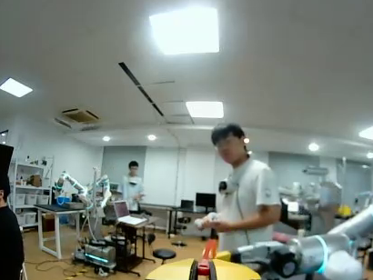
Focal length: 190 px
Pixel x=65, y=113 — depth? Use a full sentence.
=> The distance between the lens and pixel x=65, y=113 is 3523mm.
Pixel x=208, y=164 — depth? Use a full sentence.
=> The distance between the lens and pixel x=208, y=164 is 5150mm.
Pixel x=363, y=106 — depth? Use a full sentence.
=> The distance between the lens and pixel x=363, y=106 is 2044mm.
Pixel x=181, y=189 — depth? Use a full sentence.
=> The distance between the lens and pixel x=181, y=189 is 5110mm.
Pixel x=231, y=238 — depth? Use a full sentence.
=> The distance between the lens and pixel x=231, y=238 is 842mm.
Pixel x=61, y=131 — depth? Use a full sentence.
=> The distance between the lens and pixel x=61, y=131 is 4483mm.
